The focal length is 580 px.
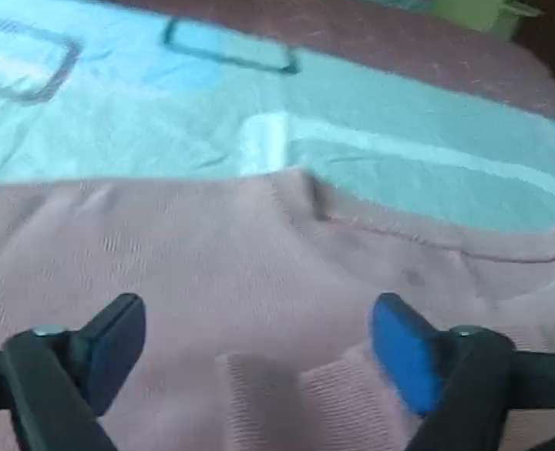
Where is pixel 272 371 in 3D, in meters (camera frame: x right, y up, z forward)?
(-0.002, -0.049, 0.188)

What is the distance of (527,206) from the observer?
355 millimetres

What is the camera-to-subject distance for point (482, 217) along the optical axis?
328mm

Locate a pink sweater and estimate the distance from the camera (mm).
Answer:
(139, 264), 216 mm

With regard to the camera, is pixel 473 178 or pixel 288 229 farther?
pixel 473 178

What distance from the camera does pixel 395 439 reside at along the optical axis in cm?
17.7

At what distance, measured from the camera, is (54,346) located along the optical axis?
9.9 centimetres

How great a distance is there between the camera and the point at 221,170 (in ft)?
0.959

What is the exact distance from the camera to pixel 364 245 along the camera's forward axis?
0.874ft

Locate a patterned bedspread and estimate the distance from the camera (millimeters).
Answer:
(46, 109), 289 millimeters

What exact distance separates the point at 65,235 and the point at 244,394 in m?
0.096

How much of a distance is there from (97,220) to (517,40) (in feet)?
10.382

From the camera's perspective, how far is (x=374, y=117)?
397 millimetres

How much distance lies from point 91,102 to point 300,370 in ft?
0.657

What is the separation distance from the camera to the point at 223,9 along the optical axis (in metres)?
1.478

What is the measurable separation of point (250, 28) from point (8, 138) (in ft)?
3.917

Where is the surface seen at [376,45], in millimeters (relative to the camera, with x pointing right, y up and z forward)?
(255, 457, 1401)

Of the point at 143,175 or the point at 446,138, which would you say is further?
the point at 446,138
